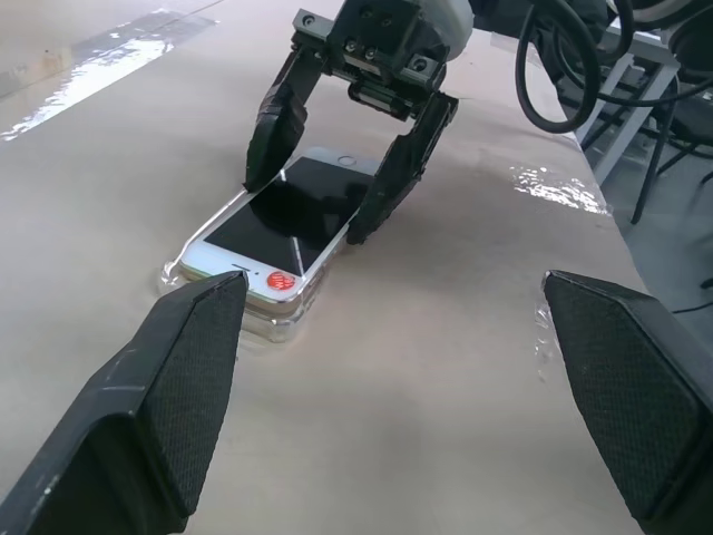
- How far is the surface at (x=185, y=375) from me, looking through this camera?
- From the viewpoint of this photo, the surface at (x=185, y=375) is 6.7 centimeters away.
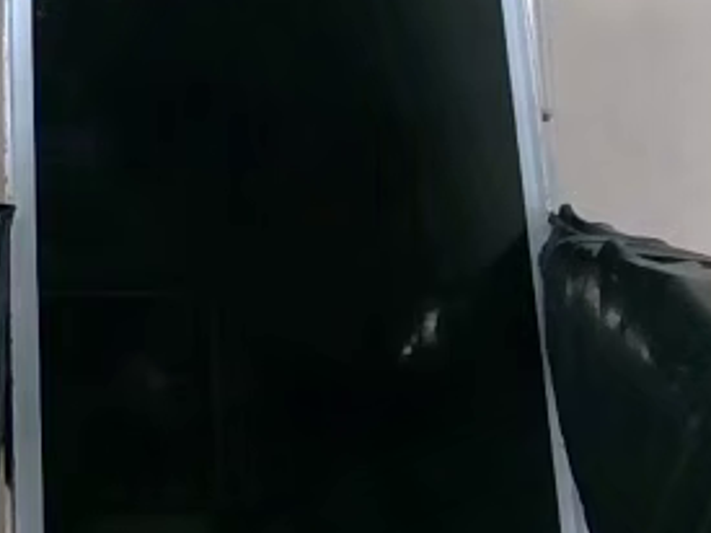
- How far is the surface at (x=376, y=389) from me, looking through this camera?
- From the viewpoint of this photo, the surface at (x=376, y=389) is 9.9 centimeters away.
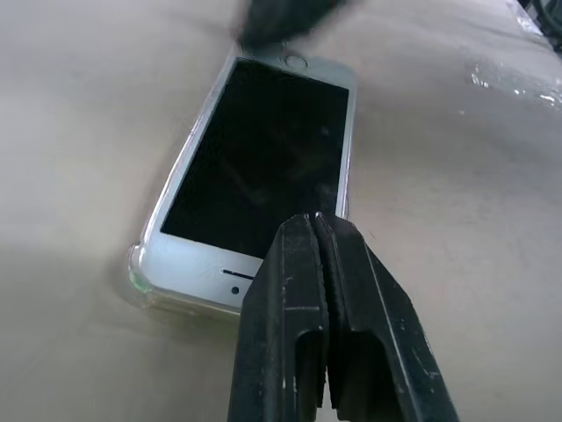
- How far is the surface at (x=166, y=251) from me, looking through this camera?
- From the viewpoint of this photo, the surface at (x=166, y=251) is 9.5 centimeters away.
